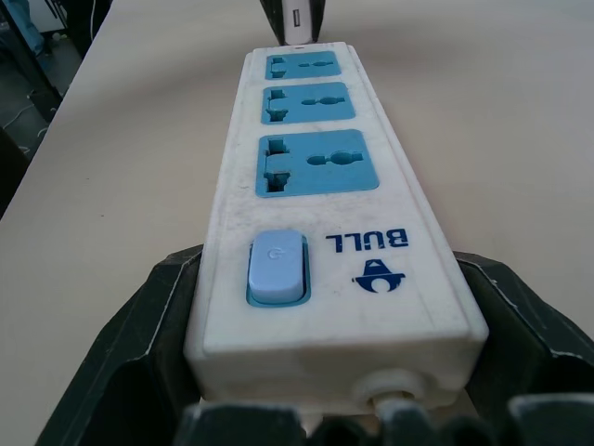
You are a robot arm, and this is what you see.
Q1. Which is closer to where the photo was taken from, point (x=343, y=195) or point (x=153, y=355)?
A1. Point (x=153, y=355).

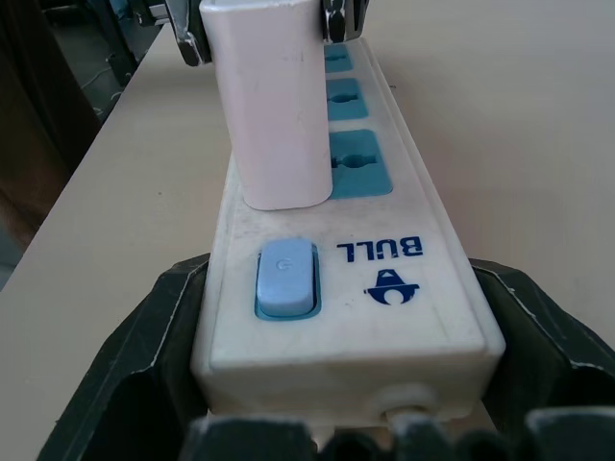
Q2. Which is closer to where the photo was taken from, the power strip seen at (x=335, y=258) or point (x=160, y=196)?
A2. The power strip seen at (x=335, y=258).

